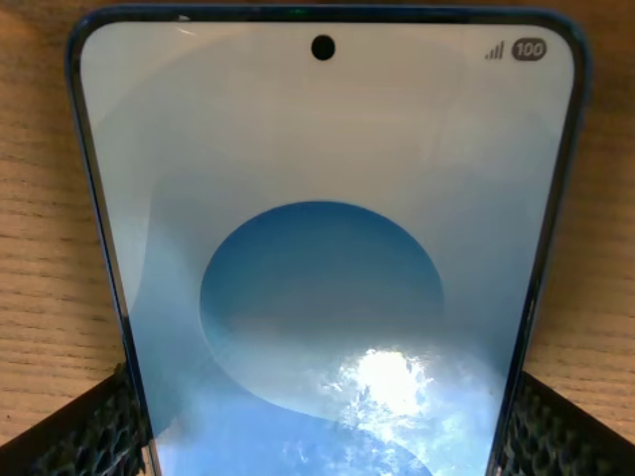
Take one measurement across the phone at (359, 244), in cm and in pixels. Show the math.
Actual size ≈ 7.5 cm
Edges: (102, 244), (548, 244)
Size in the image = 548 − 102 = 446 px
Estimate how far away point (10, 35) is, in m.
0.068
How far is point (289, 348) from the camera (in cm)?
8.2
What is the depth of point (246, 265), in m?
0.075
